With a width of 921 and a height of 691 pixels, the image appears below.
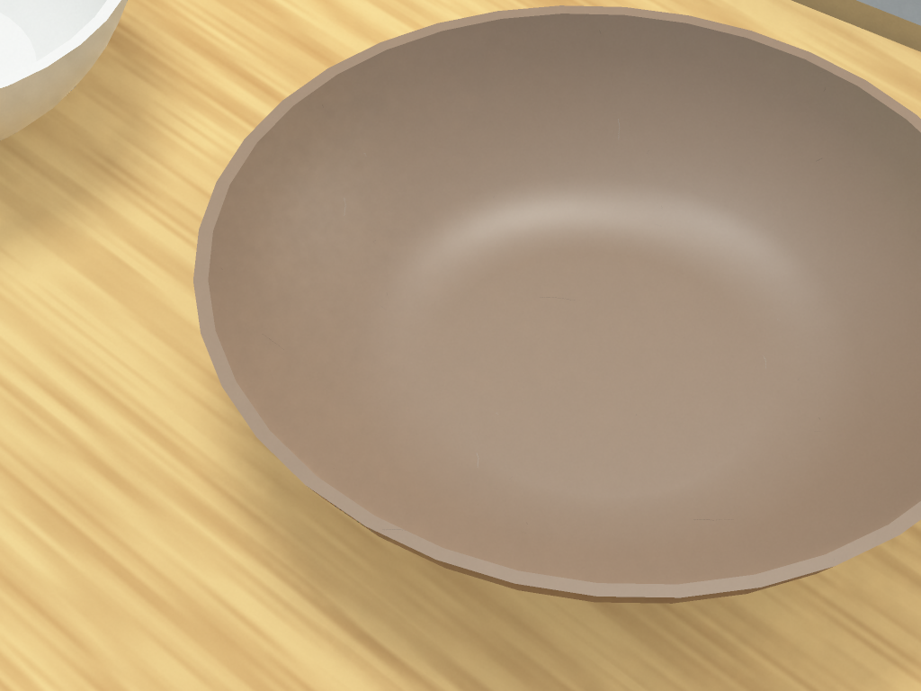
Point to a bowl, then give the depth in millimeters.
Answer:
[583,301], 489 millimeters

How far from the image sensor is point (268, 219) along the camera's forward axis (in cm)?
47.4

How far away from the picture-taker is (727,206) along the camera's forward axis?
0.505 meters

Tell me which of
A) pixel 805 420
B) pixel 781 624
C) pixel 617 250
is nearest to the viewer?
pixel 781 624

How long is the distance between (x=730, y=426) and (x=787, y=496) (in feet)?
0.076

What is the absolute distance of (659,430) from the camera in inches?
18.25

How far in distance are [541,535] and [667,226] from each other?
98 millimetres

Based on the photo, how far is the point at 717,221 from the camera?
50.4 cm

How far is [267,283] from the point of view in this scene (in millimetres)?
466

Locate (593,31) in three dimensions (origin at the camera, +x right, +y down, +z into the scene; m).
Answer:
(0.031, -0.073, 0.510)

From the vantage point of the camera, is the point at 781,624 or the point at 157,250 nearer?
the point at 781,624

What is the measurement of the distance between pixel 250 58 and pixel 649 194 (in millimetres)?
111

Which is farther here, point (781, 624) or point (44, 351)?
point (44, 351)

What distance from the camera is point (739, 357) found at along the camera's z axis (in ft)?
1.571

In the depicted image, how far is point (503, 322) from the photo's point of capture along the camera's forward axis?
1.587 feet

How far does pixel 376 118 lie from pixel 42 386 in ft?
0.316

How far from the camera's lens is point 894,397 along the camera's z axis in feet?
1.511

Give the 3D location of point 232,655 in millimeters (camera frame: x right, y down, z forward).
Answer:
(-44, 60, 425)
